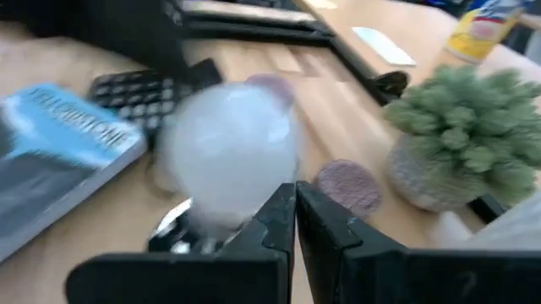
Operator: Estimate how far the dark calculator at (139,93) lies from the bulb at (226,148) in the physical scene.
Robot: roughly 22.8 cm
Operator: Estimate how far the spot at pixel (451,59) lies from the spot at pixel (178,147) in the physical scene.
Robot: roughly 81.0 cm
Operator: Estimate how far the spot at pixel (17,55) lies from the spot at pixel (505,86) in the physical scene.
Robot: roughly 51.8 cm
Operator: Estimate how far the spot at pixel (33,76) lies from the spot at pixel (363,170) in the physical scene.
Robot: roughly 38.1 cm
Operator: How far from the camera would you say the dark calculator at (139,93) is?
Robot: Approximately 29.6 cm.
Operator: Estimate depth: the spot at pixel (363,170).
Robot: Approximately 26.4 cm.
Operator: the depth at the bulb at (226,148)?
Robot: 11.5 cm, roughly.
